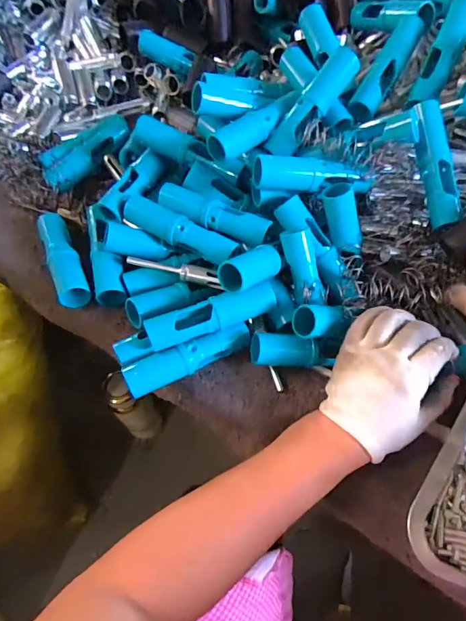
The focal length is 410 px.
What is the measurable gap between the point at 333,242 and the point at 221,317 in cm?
14.2

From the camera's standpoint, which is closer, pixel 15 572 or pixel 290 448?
pixel 290 448

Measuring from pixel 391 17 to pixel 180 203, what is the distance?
345mm

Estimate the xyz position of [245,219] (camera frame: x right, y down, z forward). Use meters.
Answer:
(0.014, -0.088, 0.407)

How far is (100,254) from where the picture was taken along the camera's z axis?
17.45 inches

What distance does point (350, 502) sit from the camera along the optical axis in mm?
344

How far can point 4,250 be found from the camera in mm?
500

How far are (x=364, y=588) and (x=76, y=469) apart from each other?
0.640 m

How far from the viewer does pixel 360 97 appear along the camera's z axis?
17.18 inches

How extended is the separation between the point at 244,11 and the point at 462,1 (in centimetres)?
30.6

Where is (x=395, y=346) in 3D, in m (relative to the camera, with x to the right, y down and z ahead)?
(0.129, 0.029, 0.312)

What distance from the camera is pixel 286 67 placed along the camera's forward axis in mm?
496

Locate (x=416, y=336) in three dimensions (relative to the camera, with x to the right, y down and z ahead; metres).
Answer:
(0.148, 0.021, 0.317)

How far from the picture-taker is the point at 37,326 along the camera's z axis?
59.8 centimetres

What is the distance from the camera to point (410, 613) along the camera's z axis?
70.2 centimetres

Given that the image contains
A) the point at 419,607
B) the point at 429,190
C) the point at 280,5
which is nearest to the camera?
the point at 429,190

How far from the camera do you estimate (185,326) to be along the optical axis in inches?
14.63

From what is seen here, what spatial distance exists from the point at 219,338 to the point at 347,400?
0.129 m

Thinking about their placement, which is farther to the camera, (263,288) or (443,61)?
(443,61)

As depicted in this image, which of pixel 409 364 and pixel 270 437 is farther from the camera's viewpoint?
pixel 270 437

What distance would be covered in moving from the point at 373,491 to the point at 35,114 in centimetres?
63.6

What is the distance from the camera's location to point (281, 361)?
0.368 metres

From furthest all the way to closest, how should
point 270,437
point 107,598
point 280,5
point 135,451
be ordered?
point 135,451, point 280,5, point 270,437, point 107,598
